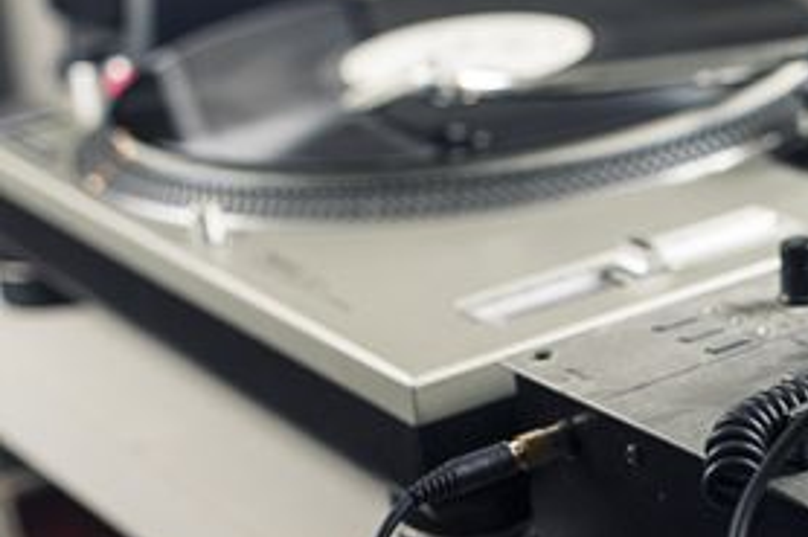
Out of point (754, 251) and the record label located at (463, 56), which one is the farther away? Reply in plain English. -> The record label located at (463, 56) is farther.
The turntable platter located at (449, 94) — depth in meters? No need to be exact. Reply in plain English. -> The depth is 1.4 m.
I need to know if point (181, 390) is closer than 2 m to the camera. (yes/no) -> yes
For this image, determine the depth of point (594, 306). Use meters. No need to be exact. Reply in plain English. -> Estimated at 1.2 m.
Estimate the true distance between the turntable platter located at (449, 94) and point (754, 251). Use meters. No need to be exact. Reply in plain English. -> My estimate is 0.2 m.
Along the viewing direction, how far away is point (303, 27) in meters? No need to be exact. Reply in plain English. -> 1.5 m or so.
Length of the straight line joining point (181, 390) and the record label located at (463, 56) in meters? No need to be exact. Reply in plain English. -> 0.2 m
